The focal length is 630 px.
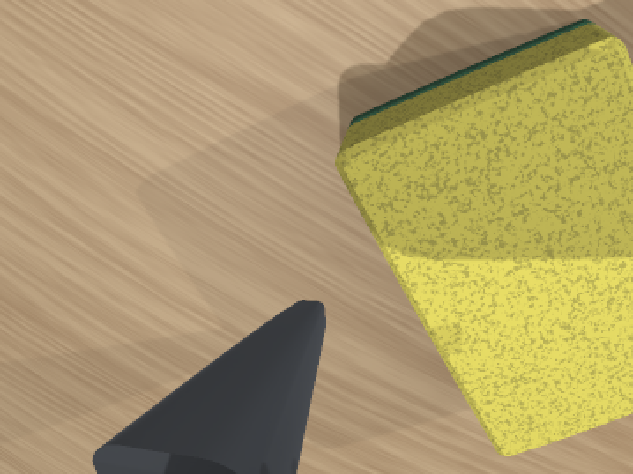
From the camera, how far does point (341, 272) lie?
18.1 cm

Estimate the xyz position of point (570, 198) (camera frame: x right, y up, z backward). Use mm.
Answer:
(55, 8, -129)

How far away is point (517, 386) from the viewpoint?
15.6 centimetres

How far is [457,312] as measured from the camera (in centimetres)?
14.7

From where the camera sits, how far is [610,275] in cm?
13.6

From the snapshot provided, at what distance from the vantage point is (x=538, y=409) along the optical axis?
158 mm

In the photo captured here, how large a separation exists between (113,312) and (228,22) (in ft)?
0.347

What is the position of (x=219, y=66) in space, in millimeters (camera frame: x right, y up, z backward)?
(-26, 44, -158)

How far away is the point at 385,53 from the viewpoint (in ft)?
0.489

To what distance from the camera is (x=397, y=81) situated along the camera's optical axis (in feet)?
0.498

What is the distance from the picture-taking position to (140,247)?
0.190m

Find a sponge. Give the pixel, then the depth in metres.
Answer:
(536, 237), 0.134 metres
